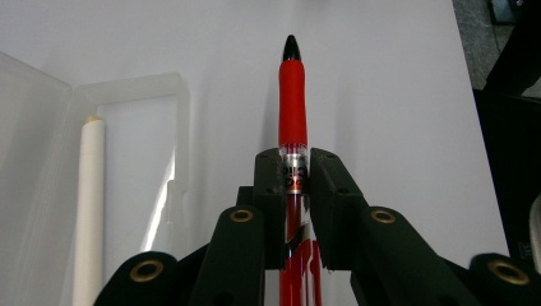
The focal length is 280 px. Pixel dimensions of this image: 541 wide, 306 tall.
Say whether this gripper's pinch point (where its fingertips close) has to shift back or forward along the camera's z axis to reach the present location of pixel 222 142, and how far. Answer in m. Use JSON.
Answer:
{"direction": "forward", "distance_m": 0.063}

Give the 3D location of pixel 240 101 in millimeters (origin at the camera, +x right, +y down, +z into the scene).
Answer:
(-20, -35, 187)

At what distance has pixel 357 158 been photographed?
0.163m

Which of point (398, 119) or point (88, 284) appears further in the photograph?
point (398, 119)

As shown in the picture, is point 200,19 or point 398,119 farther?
point 200,19

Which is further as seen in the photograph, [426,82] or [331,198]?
[426,82]

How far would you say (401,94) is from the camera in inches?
6.96

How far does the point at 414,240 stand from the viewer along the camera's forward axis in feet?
0.197

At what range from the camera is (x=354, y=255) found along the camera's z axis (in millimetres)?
73

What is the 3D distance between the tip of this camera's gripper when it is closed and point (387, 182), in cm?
7.1

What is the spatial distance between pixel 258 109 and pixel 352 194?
0.122 metres

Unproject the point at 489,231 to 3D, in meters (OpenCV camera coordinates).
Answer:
(0.112, 0.040, 0.140)

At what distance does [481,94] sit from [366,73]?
0.255 m

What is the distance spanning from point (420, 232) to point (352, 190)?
96 millimetres

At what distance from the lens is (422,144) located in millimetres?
162

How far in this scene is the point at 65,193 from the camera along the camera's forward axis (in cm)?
17.2

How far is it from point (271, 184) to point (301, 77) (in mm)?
45

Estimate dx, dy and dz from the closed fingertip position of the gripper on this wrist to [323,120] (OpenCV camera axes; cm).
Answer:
(2.4, -2.8, 6.1)

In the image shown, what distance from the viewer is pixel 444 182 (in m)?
0.152

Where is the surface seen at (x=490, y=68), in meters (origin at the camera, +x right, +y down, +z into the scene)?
(0.741, -0.287, 0.926)

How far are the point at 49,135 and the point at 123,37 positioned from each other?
0.104 metres

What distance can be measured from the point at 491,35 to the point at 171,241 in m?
1.271

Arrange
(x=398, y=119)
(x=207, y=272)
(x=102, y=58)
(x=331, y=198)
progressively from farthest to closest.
1. (x=102, y=58)
2. (x=398, y=119)
3. (x=331, y=198)
4. (x=207, y=272)

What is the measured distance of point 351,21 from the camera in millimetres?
206

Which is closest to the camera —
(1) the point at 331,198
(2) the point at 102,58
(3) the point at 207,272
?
(3) the point at 207,272

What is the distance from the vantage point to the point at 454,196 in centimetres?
14.9

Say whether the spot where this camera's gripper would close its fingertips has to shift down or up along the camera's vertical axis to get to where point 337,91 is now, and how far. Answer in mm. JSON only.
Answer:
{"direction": "up", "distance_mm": 48}
